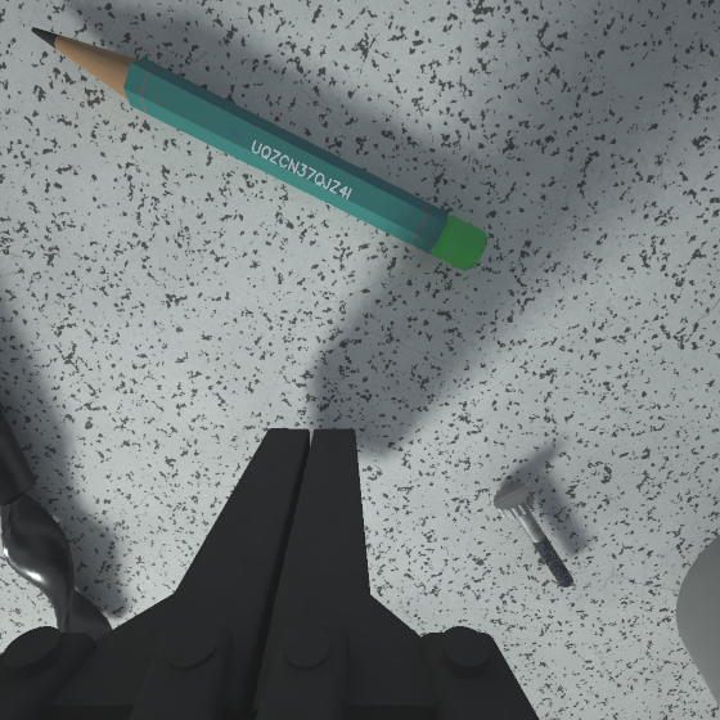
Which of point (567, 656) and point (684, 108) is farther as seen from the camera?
point (567, 656)

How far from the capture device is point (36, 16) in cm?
8.9

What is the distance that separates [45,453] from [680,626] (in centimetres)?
17.5

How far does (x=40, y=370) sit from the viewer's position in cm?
10.9

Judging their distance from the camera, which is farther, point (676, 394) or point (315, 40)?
point (676, 394)

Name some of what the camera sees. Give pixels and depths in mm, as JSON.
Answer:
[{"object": "bolt", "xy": [518, 507], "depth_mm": 108}, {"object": "pencil", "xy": [278, 152], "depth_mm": 88}]

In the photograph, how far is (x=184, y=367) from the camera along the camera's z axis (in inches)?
4.27

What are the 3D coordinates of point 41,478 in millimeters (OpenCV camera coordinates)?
(-82, 30, 117)

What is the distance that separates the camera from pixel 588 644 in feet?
0.430

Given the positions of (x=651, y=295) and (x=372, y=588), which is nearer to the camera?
(x=651, y=295)

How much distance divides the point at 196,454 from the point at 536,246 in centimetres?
9.5

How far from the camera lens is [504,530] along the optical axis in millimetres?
121

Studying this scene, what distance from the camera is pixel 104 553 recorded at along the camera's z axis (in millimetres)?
123

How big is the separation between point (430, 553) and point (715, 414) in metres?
0.079

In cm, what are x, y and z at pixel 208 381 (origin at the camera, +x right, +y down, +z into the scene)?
(-3.6, 0.5, 10.9)

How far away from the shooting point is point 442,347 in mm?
107

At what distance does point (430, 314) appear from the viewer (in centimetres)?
10.5
